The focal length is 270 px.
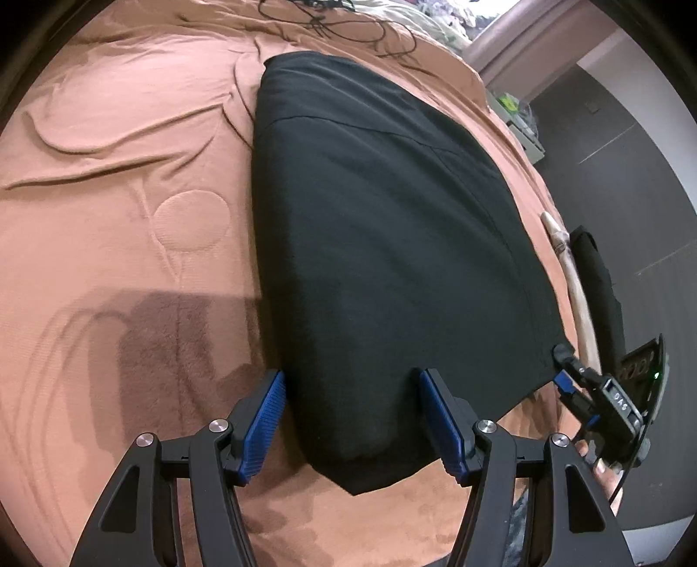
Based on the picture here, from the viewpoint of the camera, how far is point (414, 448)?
117mm

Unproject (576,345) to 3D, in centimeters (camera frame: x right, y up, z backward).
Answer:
(40.9, -7.4, -34.9)

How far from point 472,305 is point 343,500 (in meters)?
0.152

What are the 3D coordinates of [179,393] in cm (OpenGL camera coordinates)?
(-9.1, -4.8, -11.8)

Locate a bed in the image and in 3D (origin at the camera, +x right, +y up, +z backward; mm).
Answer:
(130, 217), at (-148, 59, -130)

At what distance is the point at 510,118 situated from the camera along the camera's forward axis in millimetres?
1002

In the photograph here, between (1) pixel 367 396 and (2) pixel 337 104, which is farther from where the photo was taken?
(2) pixel 337 104

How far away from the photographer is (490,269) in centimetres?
19.7

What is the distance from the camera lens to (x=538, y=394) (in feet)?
0.792

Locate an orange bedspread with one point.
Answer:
(109, 210)

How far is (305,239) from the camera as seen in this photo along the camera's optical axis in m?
0.137

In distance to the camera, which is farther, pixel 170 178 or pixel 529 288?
pixel 529 288

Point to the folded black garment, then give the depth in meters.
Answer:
[382,244], 0.154 meters

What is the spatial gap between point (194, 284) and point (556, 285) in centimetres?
50.0

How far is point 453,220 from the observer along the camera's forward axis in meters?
0.196

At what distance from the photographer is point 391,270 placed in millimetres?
150

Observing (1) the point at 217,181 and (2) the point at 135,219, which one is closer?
(2) the point at 135,219

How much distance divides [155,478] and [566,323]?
20.06 inches

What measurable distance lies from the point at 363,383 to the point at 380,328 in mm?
30

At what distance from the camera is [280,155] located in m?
0.156
